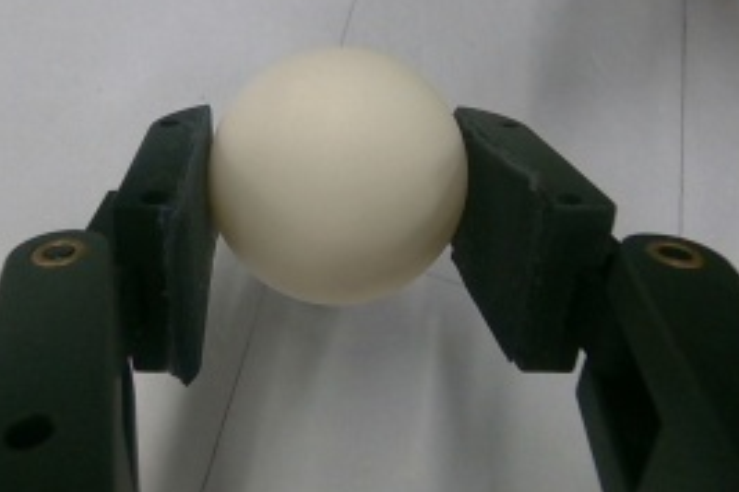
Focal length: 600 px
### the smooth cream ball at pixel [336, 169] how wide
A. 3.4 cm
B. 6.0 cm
A.

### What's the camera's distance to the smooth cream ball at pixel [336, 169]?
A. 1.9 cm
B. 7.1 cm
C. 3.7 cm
B.

